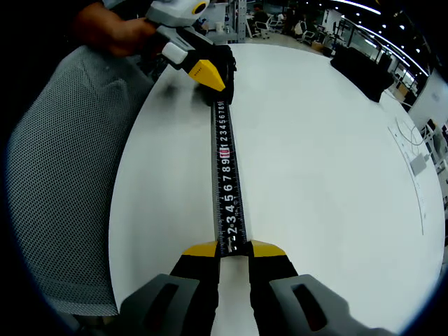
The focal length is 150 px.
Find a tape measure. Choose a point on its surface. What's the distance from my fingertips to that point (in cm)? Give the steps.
Where the fingertips would meet: at (234, 239), depth ≈ 12.5 cm
Tape measure: at (229, 213), depth ≈ 12.5 cm
Ahead = object depth − fingertip depth = 12.5 − 12.5 = 0.0 cm
Right of the fingertips ≈ -0.4 cm
Down from the fingertips ≈ -2.6 cm
Distance = √(ahead² + right² + down²) = √(0.0² + (-0.4)² + (-2.6)²) = 2.6 cm
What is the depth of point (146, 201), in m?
0.146
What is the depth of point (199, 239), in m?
0.128
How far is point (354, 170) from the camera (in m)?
0.156
